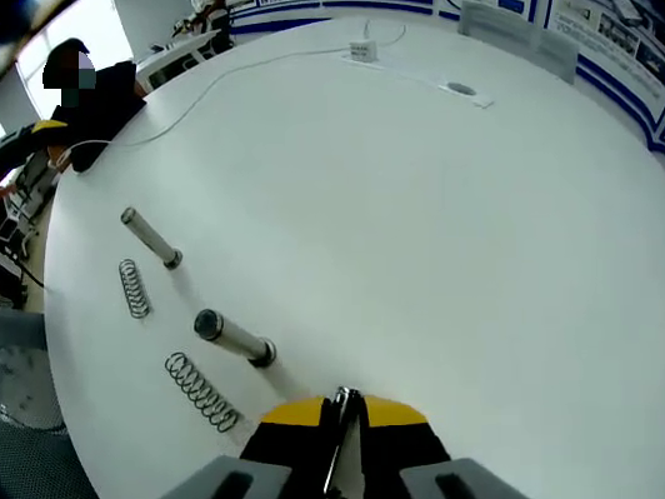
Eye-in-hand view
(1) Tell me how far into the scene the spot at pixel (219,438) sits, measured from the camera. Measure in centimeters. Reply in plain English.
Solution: It's about 10.7 centimeters away.
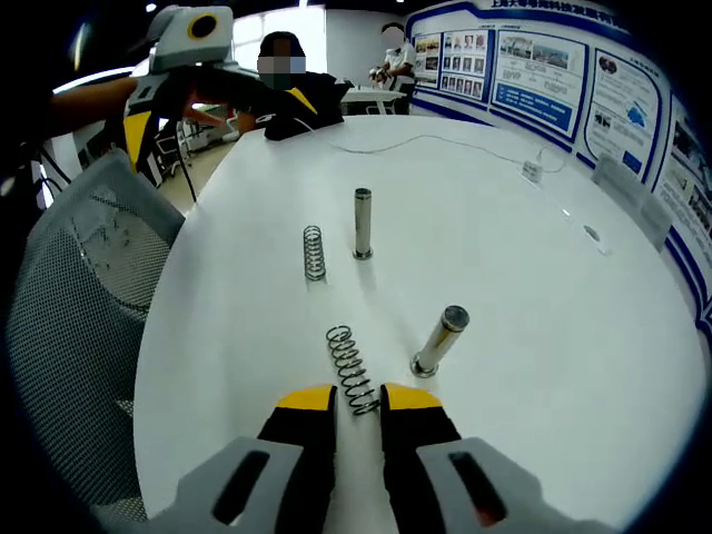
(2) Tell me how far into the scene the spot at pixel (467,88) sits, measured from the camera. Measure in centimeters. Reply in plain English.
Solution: It's about 206.7 centimeters away.
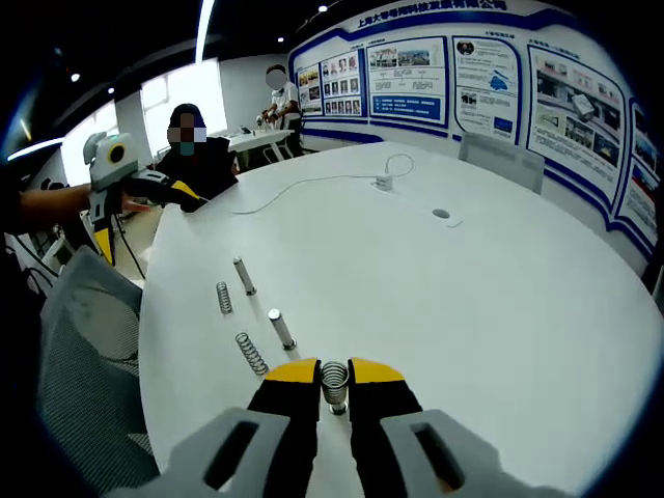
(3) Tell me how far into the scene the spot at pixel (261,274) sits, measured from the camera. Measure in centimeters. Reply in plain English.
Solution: It's about 31.0 centimeters away.
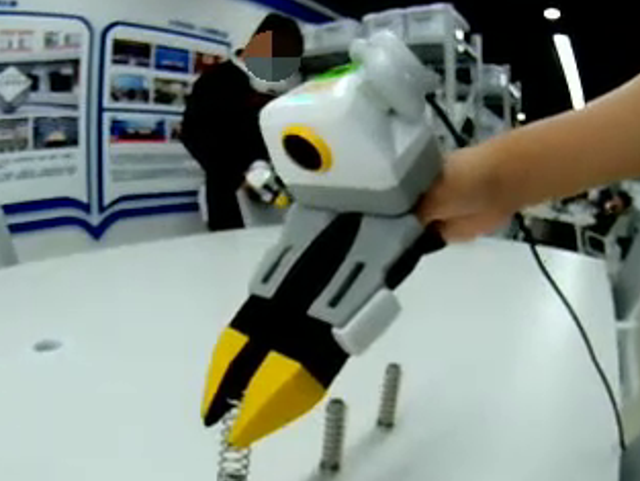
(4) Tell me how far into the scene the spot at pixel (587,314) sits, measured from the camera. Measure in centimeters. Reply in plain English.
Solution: It's about 71.1 centimeters away.
